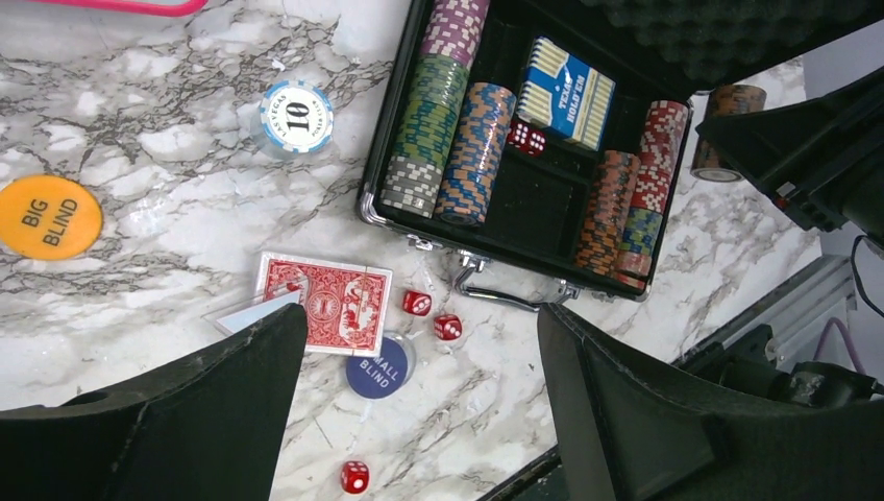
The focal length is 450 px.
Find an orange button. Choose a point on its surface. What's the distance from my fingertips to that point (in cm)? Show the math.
Where the fingertips would meet: at (424, 313), depth ≈ 14.9 cm
Orange button: at (50, 211), depth ≈ 25.6 cm
Forward = object depth - fingertip depth = 25.6 - 14.9 = 10.7 cm
Right of the fingertips ≈ -21.9 cm
Down from the fingertips ≈ -4.4 cm
Straight-line distance = √(forward² + right² + down²) = √(10.7² + (-21.9)² + (-4.4)²) = 24.8 cm
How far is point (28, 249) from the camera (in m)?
0.254
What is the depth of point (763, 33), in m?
0.369
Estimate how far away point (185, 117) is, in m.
0.284
